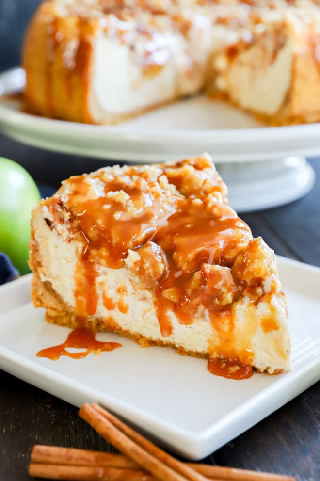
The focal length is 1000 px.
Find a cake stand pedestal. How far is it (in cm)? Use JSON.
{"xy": [266, 183], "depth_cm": 64.4}
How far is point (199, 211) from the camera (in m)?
0.437
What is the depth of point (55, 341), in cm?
44.0
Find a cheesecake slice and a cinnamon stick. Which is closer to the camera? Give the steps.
Cheesecake slice: at (159, 265), depth ≈ 41.6 cm
Cinnamon stick: at (79, 457), depth ≈ 36.4 cm
Compare the depths: 36.4 < 41.6
Closer: cinnamon stick
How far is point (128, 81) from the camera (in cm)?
71.3
